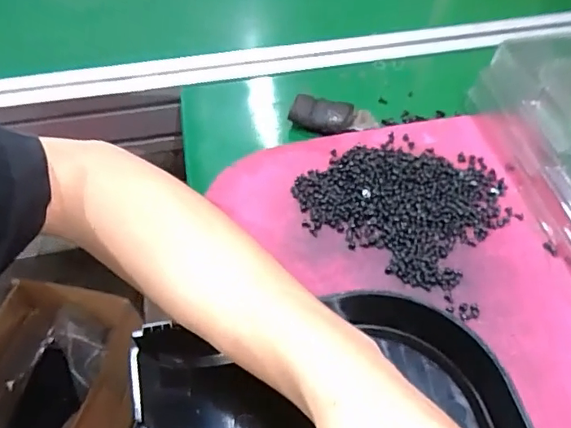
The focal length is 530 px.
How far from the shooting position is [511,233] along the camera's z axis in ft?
1.211

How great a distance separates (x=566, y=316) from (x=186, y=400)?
0.238 metres

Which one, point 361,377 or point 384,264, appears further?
point 384,264

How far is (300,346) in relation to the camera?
23.0 cm

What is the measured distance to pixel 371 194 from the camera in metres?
0.379

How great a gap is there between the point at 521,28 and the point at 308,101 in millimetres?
264

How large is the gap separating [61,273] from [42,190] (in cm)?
86.3

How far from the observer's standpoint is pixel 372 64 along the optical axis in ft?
1.613

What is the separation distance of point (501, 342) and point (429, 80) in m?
0.250

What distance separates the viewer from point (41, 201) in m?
0.295

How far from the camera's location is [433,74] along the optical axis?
0.473 metres

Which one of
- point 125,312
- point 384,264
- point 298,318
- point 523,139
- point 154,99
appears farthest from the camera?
point 125,312

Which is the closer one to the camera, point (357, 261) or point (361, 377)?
point (361, 377)

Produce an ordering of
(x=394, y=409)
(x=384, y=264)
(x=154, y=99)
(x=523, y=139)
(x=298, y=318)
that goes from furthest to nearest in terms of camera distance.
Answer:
(x=154, y=99)
(x=523, y=139)
(x=384, y=264)
(x=298, y=318)
(x=394, y=409)

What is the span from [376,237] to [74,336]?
795 millimetres

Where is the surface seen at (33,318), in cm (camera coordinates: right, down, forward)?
(-48.8, 20.3, 103.5)

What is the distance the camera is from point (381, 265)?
1.159 feet

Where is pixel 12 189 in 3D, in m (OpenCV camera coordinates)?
(-0.144, -0.013, 0.282)

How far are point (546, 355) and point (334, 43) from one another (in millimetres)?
346

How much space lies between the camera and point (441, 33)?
0.532m

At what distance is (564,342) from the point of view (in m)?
0.318

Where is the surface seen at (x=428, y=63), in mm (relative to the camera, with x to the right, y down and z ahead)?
(132, -139, 484)

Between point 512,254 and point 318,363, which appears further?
point 512,254
